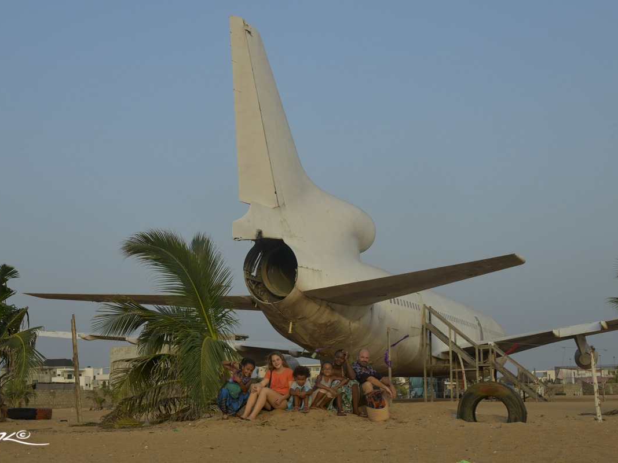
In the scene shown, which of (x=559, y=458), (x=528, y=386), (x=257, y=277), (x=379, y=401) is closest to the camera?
(x=559, y=458)

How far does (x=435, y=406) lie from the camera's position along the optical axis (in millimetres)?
12800

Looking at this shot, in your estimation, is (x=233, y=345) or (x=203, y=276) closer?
(x=203, y=276)

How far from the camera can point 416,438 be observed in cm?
727

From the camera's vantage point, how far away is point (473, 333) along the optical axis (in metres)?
23.6

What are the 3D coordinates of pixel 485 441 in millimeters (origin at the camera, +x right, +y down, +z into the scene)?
(1699, 2020, 6879)

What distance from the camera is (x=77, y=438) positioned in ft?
26.6

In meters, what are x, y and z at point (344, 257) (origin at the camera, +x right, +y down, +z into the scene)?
(0.73, 0.52, 14.54)

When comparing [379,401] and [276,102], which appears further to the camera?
[276,102]

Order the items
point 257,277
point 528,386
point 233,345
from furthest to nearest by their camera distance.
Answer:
point 233,345, point 528,386, point 257,277

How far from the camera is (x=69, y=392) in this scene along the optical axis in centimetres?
2822

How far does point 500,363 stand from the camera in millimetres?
17752

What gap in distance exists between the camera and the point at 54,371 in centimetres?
6759

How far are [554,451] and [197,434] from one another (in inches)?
158

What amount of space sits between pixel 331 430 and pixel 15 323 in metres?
6.73

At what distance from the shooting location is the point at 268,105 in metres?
13.4

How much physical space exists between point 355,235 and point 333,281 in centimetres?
224

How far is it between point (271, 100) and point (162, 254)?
4355mm

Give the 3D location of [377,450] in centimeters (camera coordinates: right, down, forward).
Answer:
(63, 201, 656)

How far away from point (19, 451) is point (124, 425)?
11.1 feet

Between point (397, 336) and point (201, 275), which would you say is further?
point (397, 336)

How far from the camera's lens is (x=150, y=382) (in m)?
10.9

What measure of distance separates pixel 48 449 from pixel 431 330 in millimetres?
12898
